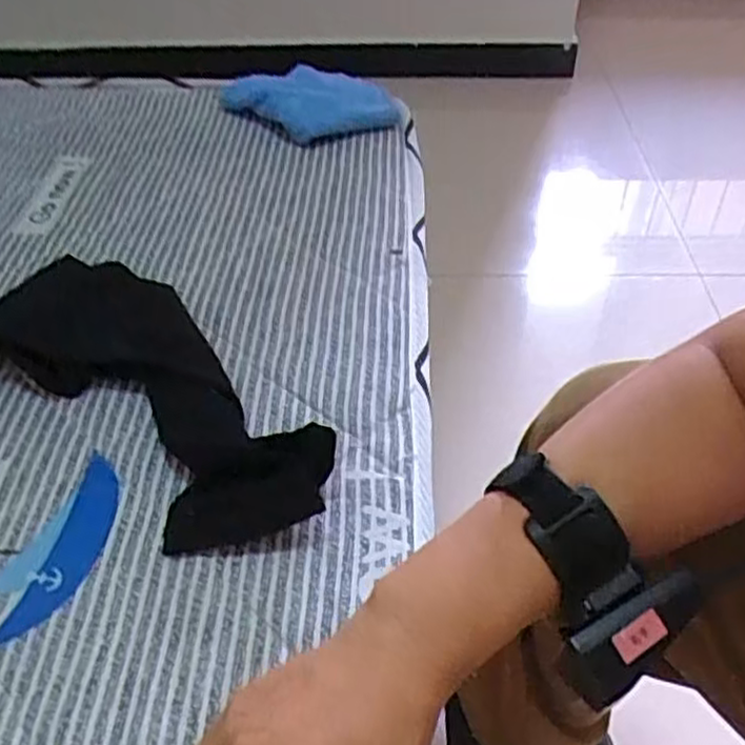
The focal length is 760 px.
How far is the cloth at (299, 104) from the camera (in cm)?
75.7
